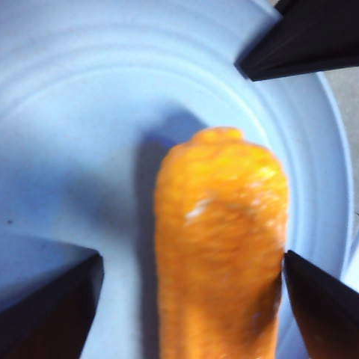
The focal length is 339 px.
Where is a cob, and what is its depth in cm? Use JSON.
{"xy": [220, 239], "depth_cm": 10.8}
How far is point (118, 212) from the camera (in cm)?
13.5
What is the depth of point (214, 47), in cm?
14.5
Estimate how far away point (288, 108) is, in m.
0.180
